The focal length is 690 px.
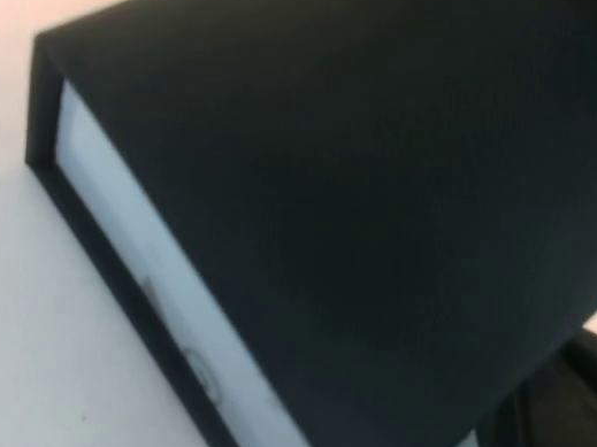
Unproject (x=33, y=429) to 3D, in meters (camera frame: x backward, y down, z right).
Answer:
(-0.129, 0.039, -0.050)

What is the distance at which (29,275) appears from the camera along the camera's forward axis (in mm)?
138

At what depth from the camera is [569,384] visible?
92 millimetres

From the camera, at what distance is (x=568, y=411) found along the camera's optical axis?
85mm

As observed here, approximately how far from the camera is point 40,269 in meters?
0.139

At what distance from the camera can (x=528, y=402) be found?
0.087 m

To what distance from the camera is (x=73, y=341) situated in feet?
0.445

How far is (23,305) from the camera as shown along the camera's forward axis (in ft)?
0.444

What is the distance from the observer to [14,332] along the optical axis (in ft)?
0.438

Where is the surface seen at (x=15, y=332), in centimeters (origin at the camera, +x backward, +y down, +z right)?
(-13.3, 2.1, -5.5)

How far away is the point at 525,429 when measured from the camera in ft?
0.269

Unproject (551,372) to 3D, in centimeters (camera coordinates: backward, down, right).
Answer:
(-9.3, 2.0, 3.3)
